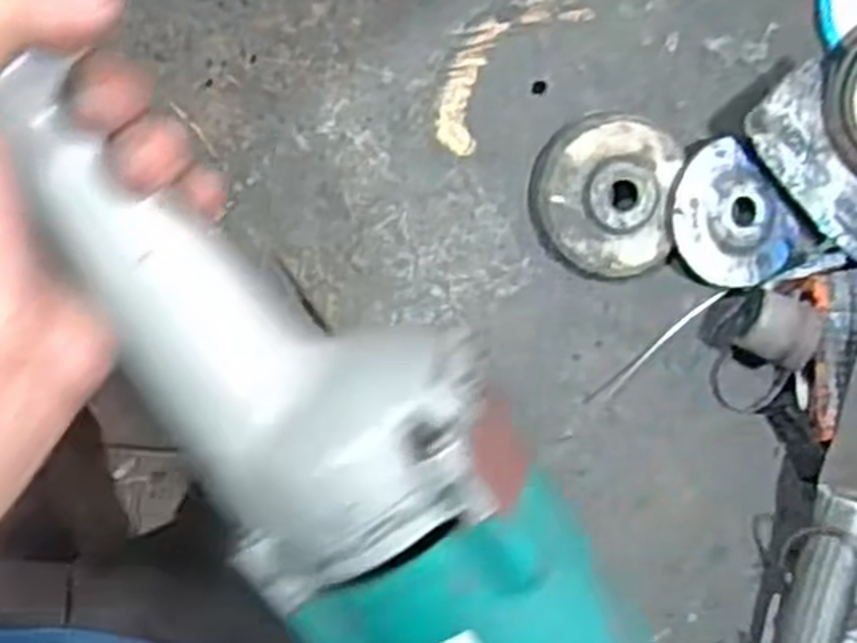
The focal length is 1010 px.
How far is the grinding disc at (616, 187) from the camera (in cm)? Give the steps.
Endpoints: (605, 114), (605, 280)
Physical size ≈ 8.4 cm
Size in pixels = 280 − 114 = 166 px
Depth = focal length × physical size ÷ size in pixels = 1010 × 8.4 ÷ 166 = 51.1 cm
